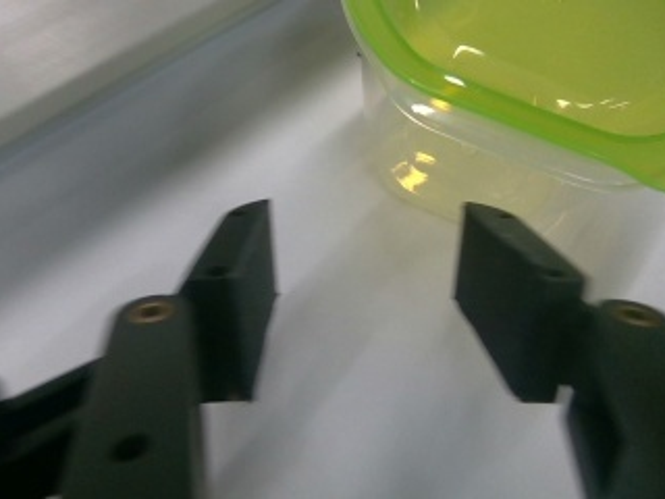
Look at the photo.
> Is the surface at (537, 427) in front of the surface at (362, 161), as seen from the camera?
yes
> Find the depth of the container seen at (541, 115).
It's 0.088 meters away.
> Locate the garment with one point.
I don't see any garment in this image.
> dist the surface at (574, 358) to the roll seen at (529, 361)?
I can't tell, because I don't see any roll.
